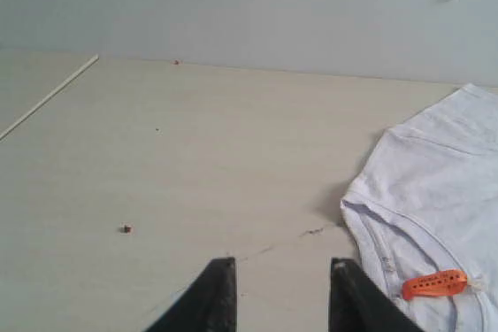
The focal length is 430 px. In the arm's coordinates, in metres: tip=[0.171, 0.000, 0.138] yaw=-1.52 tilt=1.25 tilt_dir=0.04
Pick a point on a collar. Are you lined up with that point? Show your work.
Collar: at (389, 237)
Where the gripper would land, going straight down: below the picture
Error right in the picture ≈ 0.098 m
Error up in the picture ≈ 0.186 m
Picture right, in the arm's axes = (cos(yaw), sin(yaw)) = (cos(-1.52), sin(-1.52)) = (0.051, -0.999)
Picture up, in the arm's axes = (-sin(yaw), cos(yaw)) = (0.999, 0.051)
Move = error right × picture right + error up × picture up = 0.098 × (0.051, -0.999) + 0.186 × (0.999, 0.051) = (0.191, -0.088) m
Goal = tip + move = (0.171, 0.000) + (0.191, -0.088) = (0.362, -0.088) m
Length of the move = √(0.191² + (-0.088)²) = 0.210 m
Lined up (within 0.02 m)? 0.210 ≥ 0.02, so no
